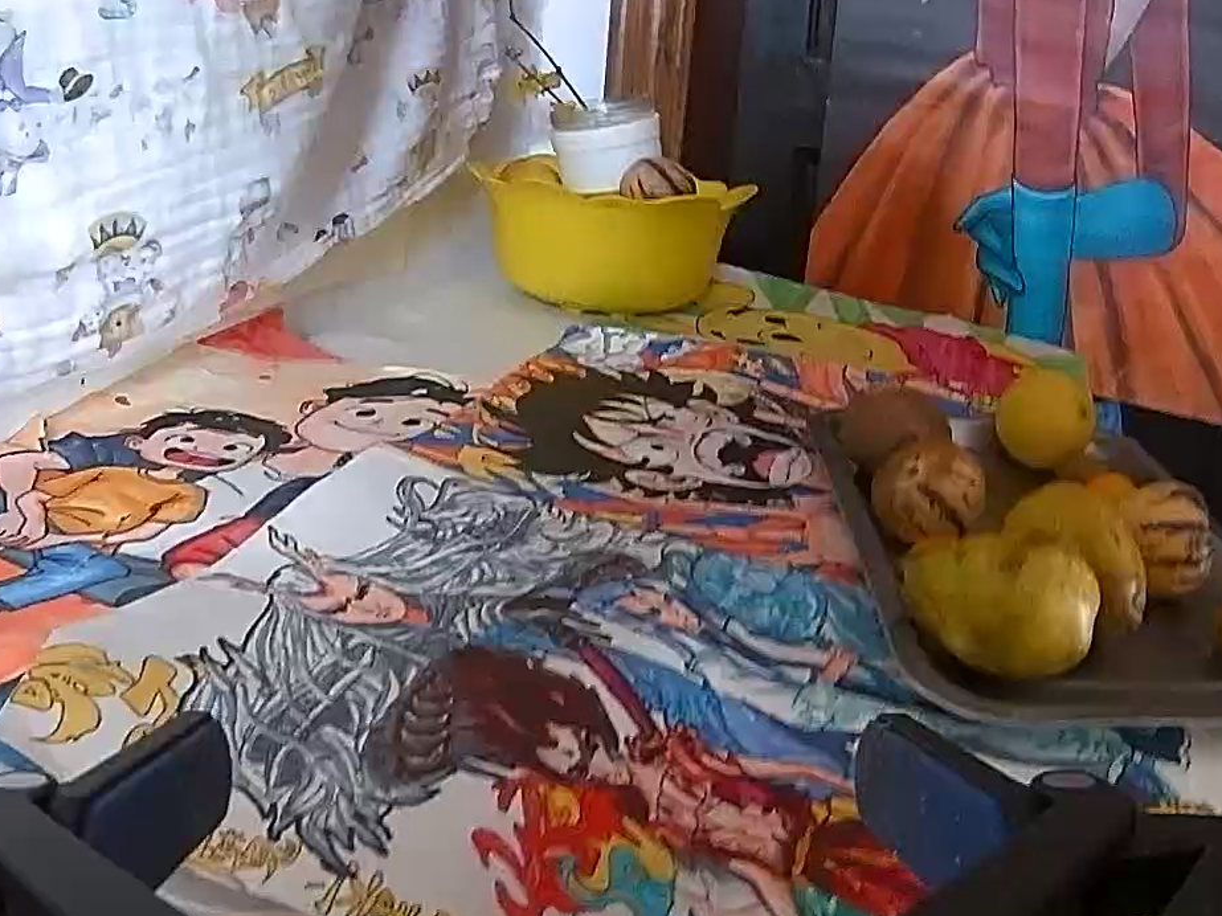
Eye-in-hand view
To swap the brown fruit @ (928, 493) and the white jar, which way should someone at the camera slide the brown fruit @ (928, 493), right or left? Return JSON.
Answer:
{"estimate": "left"}
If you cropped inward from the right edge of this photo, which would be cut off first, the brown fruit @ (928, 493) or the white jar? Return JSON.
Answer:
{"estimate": "the brown fruit"}
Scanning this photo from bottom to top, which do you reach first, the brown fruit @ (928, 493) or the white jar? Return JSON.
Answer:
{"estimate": "the brown fruit"}
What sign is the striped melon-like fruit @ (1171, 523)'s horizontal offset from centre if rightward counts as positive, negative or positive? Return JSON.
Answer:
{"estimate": "positive"}
